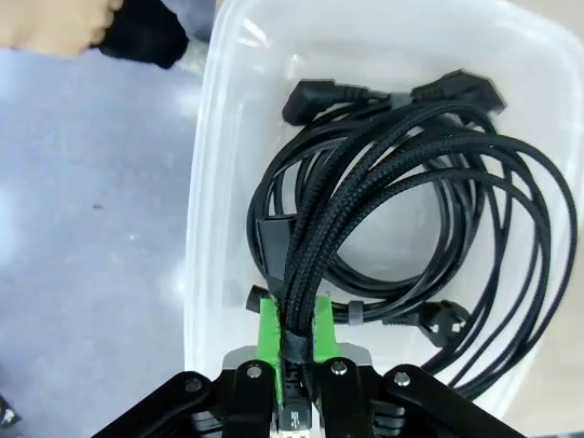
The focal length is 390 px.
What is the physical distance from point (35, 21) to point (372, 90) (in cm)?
31.7

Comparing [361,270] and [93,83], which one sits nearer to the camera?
[361,270]

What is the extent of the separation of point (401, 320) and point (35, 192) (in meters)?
1.52

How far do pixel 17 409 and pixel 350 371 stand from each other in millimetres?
2664

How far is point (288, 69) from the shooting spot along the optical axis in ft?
0.87

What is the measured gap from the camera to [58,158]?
126.1 cm

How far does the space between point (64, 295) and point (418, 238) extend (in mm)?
1590

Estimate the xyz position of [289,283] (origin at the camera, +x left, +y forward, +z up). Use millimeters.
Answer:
(1, 134, -22)

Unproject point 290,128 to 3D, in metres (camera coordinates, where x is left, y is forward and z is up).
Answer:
(0.001, 0.275, 0.064)

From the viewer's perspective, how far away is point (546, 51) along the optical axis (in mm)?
166

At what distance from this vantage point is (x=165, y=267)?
1.33m

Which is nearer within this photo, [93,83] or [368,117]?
[368,117]

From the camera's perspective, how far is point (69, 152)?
1.25 metres

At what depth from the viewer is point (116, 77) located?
3.786 feet

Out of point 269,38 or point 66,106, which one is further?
point 66,106

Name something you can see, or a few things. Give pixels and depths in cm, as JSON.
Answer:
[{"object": "bin", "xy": [215, 166], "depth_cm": 19.8}]

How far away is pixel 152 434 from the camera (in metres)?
0.08

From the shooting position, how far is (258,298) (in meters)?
0.29
